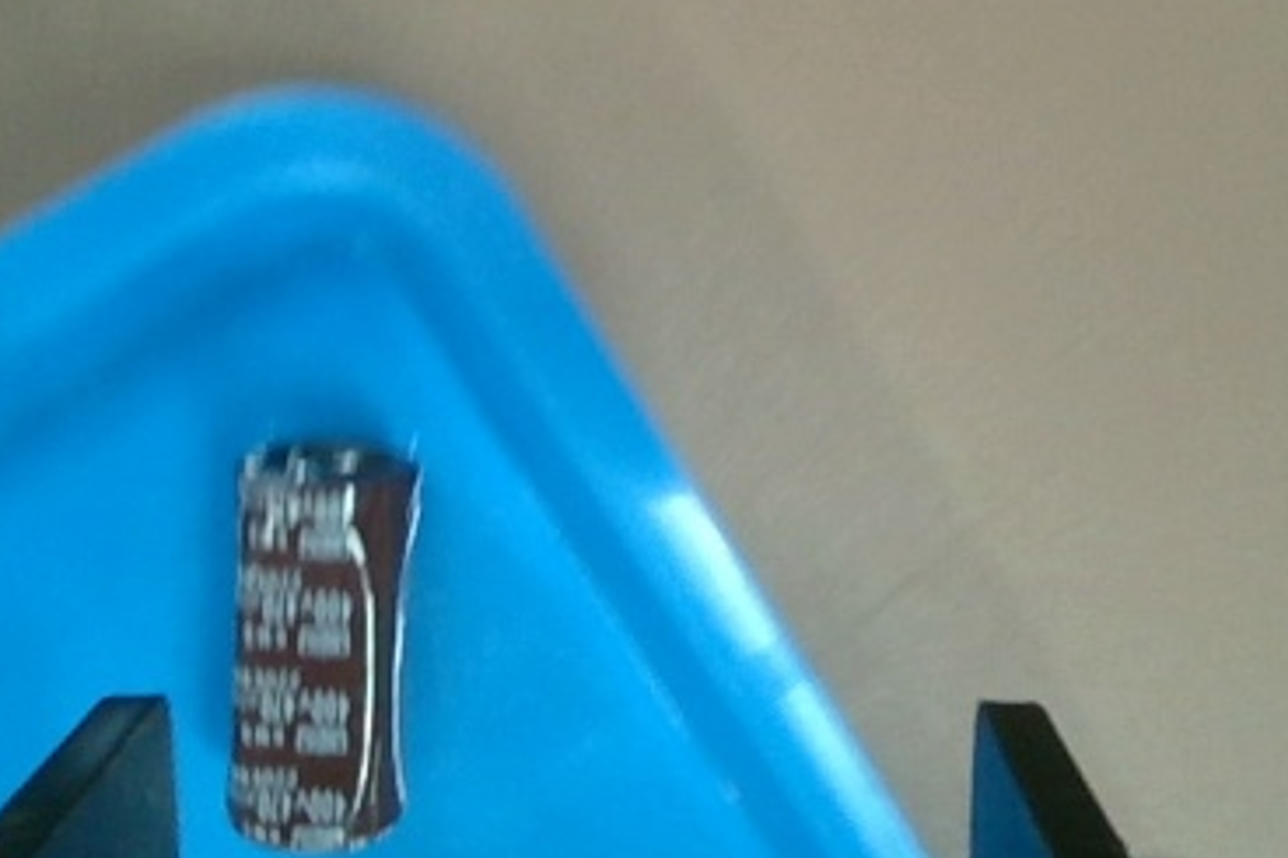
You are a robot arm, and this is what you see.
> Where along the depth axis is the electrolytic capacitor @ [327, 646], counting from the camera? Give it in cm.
Roughly 21.6 cm
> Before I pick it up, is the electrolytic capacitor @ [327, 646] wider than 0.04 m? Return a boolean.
False
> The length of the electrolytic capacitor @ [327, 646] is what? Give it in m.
Roughly 0.066 m
